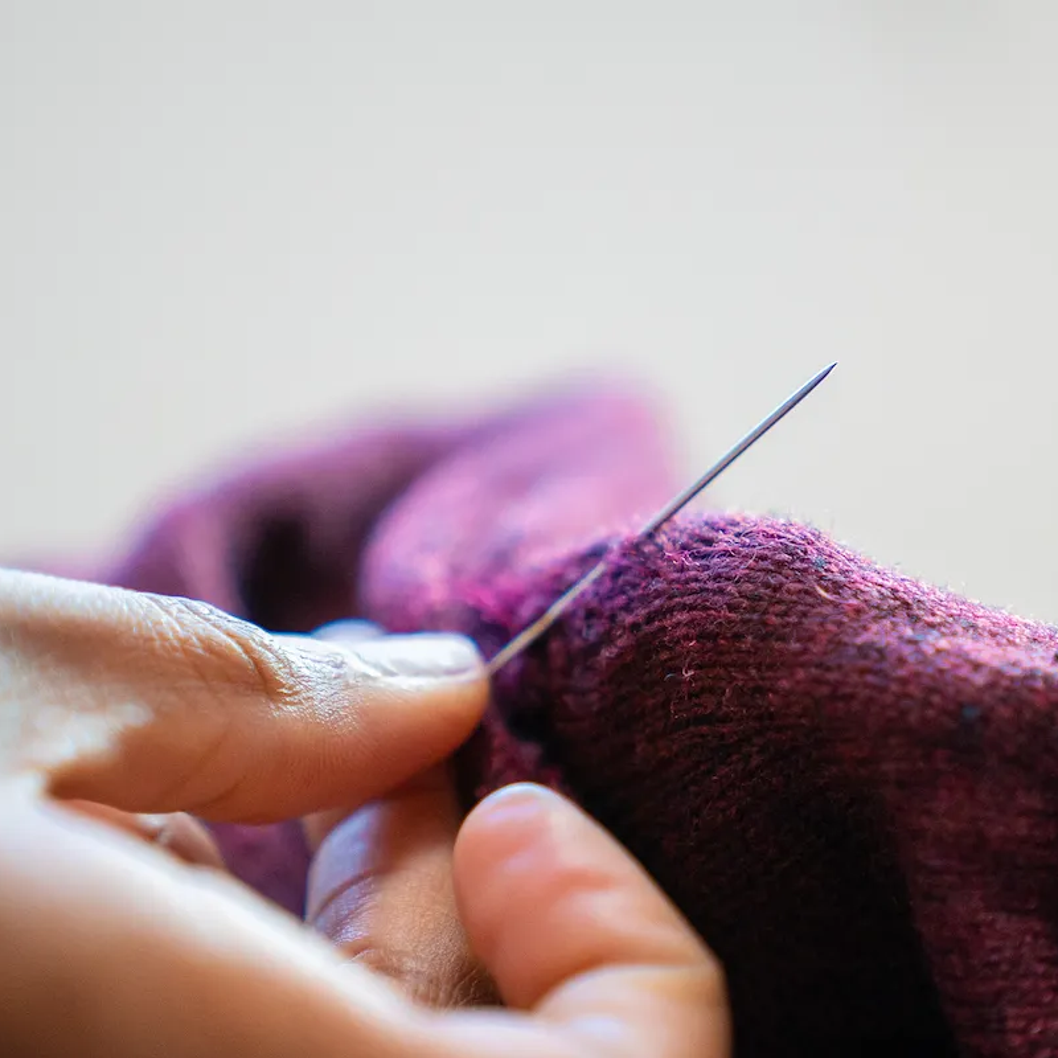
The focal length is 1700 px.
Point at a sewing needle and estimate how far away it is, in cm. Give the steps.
Location: (651, 527)
Opposite edges: (484, 671), (835, 366)
Size in the image = √((835 − 484)² + (671 − 366)²) = 465 px
Actual size ≈ 4.0 cm
Distance = focal length × actual size ÷ size in the image = 1700 × 4.0 ÷ 465 = 14.6 cm
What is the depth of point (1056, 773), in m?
0.121
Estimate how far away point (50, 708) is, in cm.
12.3
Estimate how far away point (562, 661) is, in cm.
14.6
